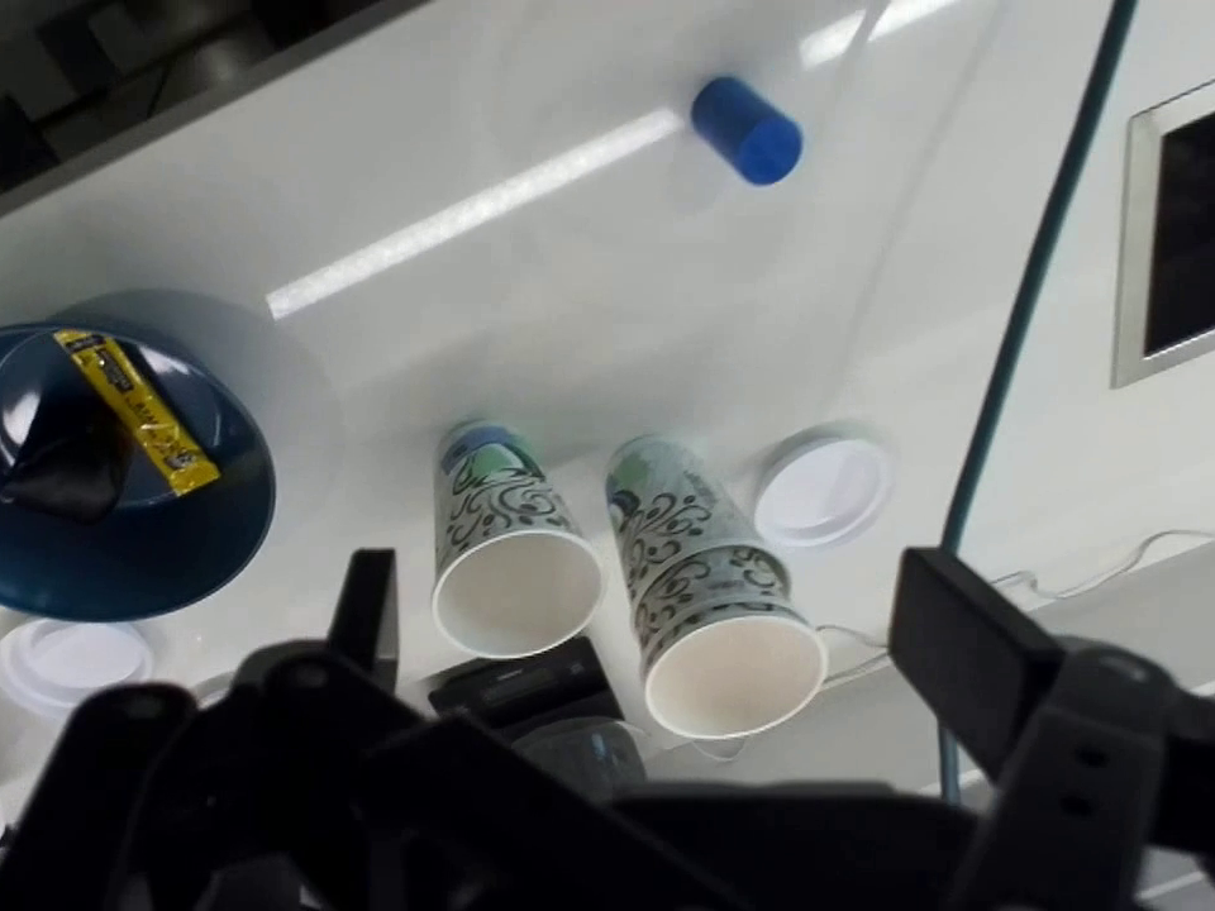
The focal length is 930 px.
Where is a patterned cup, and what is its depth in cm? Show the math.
Position in the image: (518, 590)
Opposite edges: (518, 656), (520, 438)
Size in the image = √((520 − 518)² + (656 − 438)²) = 218 px
Actual size ≈ 11.8 cm
Distance = focal length × actual size / size in the image = 930 × 11.8 / 218 = 50.3 cm
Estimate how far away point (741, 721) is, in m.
0.465
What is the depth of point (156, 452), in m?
0.492
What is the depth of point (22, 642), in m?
0.574
